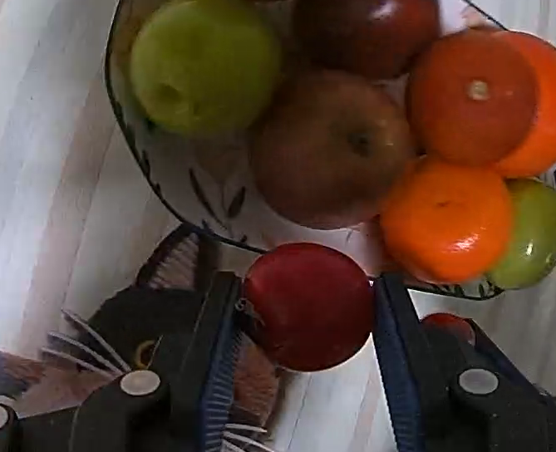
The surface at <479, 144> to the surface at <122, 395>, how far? roughly 151 millimeters
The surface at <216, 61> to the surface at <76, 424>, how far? roughly 121 millimeters
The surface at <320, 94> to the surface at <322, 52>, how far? roughly 32 millimeters
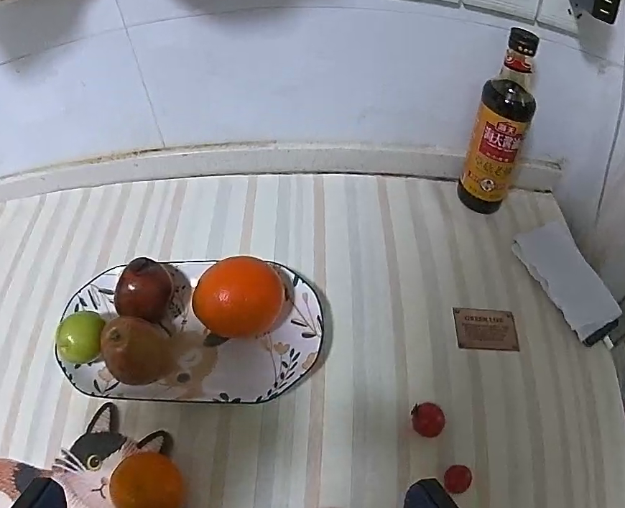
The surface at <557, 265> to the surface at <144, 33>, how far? roughly 544 millimeters
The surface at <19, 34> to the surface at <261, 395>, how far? roughly 491 millimeters
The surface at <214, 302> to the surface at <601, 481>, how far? roughly 438 millimeters
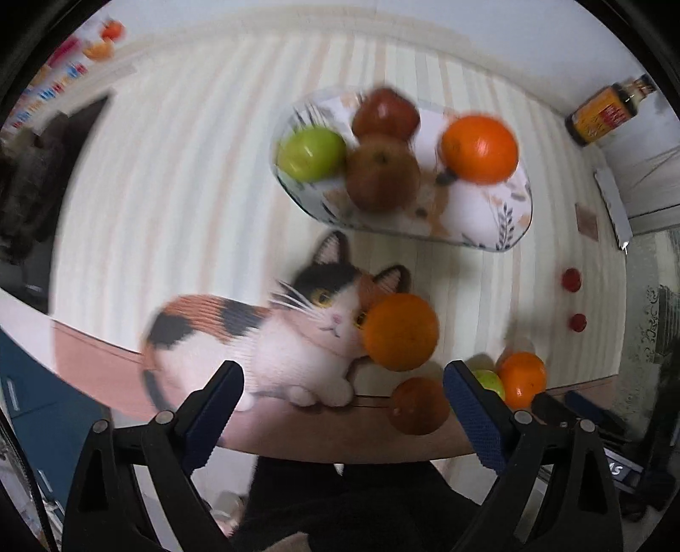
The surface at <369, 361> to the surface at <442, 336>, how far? roughly 76 millimeters
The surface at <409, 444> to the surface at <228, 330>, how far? roughly 217 millimeters
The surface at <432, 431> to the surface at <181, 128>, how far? roughly 427 millimeters
